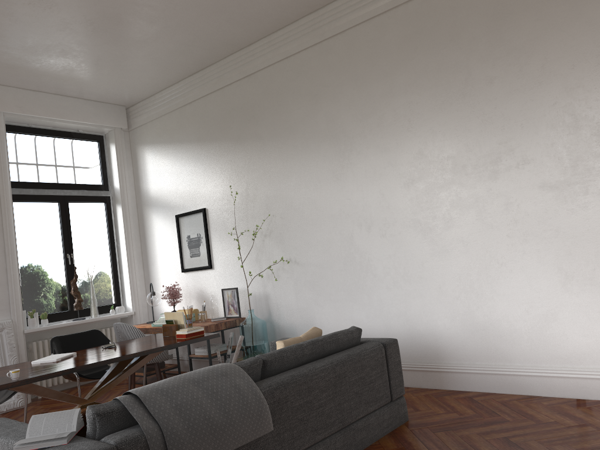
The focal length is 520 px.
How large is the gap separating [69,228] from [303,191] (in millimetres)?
3670

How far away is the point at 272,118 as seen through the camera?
610cm

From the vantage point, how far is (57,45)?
5.68m

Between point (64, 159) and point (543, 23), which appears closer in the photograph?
point (543, 23)

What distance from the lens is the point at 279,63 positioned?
5.99 meters

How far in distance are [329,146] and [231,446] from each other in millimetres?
3637

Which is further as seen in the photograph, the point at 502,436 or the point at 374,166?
the point at 374,166

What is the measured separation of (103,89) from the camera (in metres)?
7.10

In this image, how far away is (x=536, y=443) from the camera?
331 cm

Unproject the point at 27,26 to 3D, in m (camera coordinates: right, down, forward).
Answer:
(-2.72, -2.10, 5.20)

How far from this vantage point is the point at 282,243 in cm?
607

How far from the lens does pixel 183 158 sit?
23.6ft

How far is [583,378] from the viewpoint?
4.07 meters

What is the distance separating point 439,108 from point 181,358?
193 inches

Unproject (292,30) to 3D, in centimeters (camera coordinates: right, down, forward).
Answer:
(-8, -231, 581)

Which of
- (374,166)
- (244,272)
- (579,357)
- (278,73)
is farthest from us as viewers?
(244,272)

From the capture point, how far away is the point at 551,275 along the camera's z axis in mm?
4202

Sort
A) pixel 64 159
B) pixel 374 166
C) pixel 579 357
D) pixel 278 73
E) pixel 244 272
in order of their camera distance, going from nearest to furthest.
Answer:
pixel 579 357
pixel 374 166
pixel 278 73
pixel 244 272
pixel 64 159

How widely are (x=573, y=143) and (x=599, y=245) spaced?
0.82 meters

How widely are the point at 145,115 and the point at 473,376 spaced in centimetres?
575

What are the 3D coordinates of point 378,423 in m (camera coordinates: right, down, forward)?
(0.56, 1.35, 3.74)

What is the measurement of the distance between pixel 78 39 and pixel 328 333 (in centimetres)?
417
